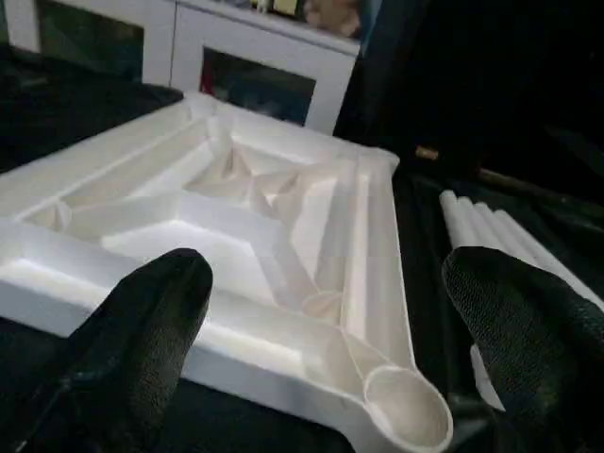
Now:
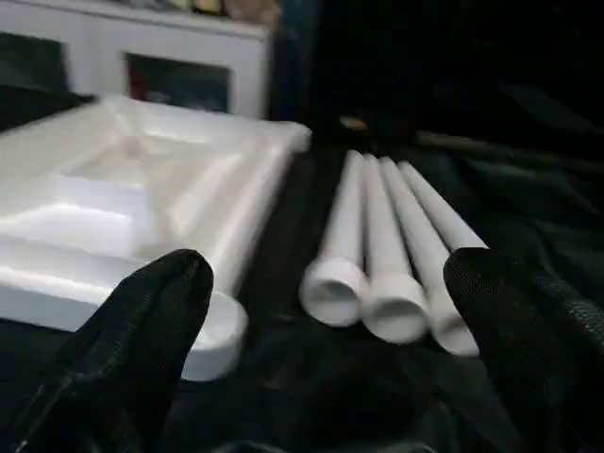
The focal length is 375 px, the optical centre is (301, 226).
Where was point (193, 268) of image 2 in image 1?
on the gripper
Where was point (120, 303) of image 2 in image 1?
on the gripper
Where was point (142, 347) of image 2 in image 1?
on the gripper
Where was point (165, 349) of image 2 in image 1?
on the gripper
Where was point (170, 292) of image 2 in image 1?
on the gripper
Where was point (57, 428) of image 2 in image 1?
on the gripper
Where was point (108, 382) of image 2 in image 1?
on the gripper
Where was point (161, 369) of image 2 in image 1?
on the gripper
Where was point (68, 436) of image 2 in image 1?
on the gripper
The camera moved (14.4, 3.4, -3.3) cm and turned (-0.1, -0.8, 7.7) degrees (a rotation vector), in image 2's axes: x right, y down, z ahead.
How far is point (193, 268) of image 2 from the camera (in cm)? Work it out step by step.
Match in image 1: it moves with the camera, so can't triangulate
Depth ~ 8.9 cm
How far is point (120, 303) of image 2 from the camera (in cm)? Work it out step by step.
Match in image 1: it moves with the camera, so can't triangulate
Depth ~ 7.2 cm
